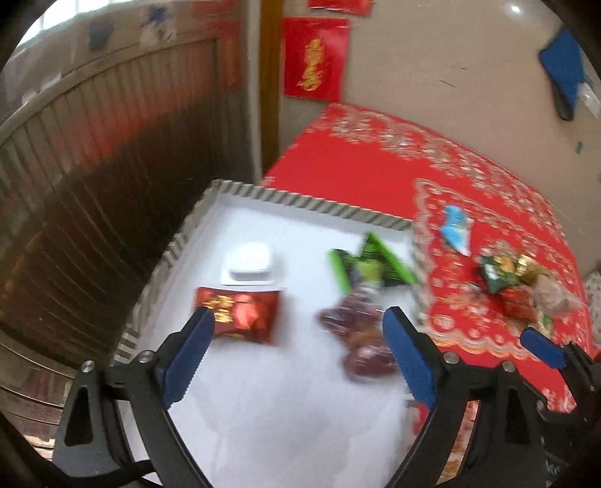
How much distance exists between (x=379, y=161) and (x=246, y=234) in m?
0.258

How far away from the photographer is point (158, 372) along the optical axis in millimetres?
61

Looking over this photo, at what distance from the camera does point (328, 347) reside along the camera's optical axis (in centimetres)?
17.6

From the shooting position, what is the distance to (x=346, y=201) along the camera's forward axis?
286mm

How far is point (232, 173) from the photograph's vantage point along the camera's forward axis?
59.8 centimetres

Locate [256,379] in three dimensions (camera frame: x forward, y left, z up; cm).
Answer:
(15.7, 3.2, -10.2)

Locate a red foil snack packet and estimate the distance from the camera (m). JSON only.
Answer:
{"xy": [244, 314], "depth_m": 0.166}

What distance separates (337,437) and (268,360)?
86mm

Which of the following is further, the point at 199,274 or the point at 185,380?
the point at 199,274

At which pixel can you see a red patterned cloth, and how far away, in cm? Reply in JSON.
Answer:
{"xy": [357, 165], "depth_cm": 33.8}

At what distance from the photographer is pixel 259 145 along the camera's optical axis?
63.7 centimetres

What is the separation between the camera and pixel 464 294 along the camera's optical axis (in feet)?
0.697

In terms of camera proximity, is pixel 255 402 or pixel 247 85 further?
pixel 247 85

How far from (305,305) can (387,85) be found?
1.945 ft

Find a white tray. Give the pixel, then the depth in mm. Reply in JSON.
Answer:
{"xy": [308, 205], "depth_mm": 233}

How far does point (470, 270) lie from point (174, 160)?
514 millimetres

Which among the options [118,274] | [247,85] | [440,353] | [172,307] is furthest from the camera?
[247,85]

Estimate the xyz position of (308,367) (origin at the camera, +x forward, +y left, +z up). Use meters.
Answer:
(0.166, -0.008, -0.094)

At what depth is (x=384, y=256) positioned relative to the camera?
19.7 cm

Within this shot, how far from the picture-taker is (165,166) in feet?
1.166

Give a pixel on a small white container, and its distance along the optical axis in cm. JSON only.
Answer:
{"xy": [249, 263], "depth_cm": 20.0}

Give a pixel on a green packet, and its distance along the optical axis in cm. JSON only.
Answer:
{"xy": [370, 263], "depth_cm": 19.0}
